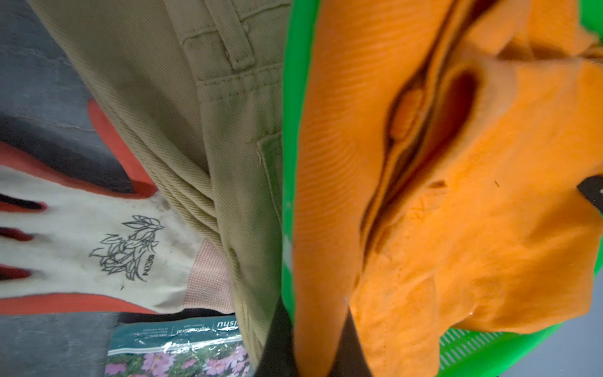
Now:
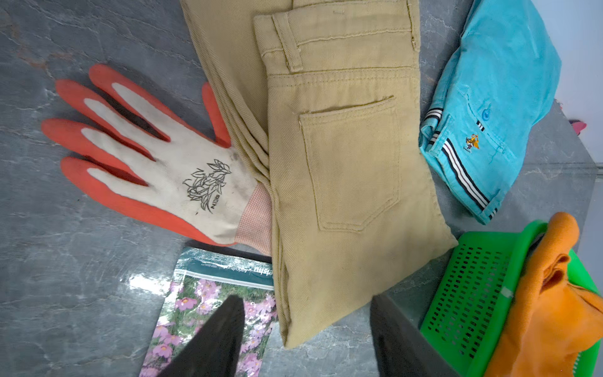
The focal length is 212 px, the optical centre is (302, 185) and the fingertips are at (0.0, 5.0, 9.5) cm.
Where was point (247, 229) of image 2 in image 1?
[199, 290]
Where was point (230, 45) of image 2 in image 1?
[123, 29]
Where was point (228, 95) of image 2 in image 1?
[128, 126]
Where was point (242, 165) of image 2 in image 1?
[178, 215]
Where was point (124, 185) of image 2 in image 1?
out of view
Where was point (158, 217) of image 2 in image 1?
[62, 303]
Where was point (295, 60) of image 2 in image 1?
[239, 47]
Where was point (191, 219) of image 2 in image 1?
[116, 294]
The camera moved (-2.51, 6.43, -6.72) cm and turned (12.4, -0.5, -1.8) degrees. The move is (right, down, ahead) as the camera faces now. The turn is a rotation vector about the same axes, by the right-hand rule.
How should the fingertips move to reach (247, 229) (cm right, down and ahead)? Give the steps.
In image 1: (199, 290)
Lens distortion: small
Without the rotation = (199, 290) rotated by (-12.4, 0.5, 1.8) degrees = (182, 350)
Shift in y = 350 − 229 = 121 px
Pixels from centre = 350 − 185 = 165 px
Depth = (focal length × move down − pixels from centre × move ahead) ÷ shift = (212 × 6.43 − 165 × (-6.72)) ÷ 121 = (1363.16 − (-1108.8)) ÷ 121 = 2471.96 ÷ 121 = 20.4 cm
Right of the camera ≈ -5.3 cm
Down from the camera ≈ 3.9 cm
Offset = (right, down, depth) − fingertips = (-5.3, 3.9, 20.4) − (0.0, 5.0, 9.5) = (-5.3, -1.1, 10.9) cm
Would the fingertips close on that exact spot? no
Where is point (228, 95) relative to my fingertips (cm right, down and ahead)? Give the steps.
In image 1: (128, 126)
Lens distortion: small
Without the rotation = (128, 126) rotated by (-12.4, 0.5, 1.8) degrees = (139, 168)
Shift in x = 139 − 228 = -89 px
Pixels from centre = 139 − 302 = -163 px
Depth = (focal length × move right − pixels from centre × move ahead) ÷ shift = (212 × (-2.51) − (-163) × (-6.72)) ÷ (-89) = (-532.12 − 1095.36) ÷ (-89) = -1627.48 ÷ (-89) = 18.3 cm
Right of the camera ≈ -6.4 cm
Down from the camera ≈ -7.4 cm
Offset = (right, down, depth) − fingertips = (-6.4, -7.4, 18.3) − (0.0, 5.0, 9.5) = (-6.4, -12.4, 8.8) cm
Would the fingertips close on that exact spot? no
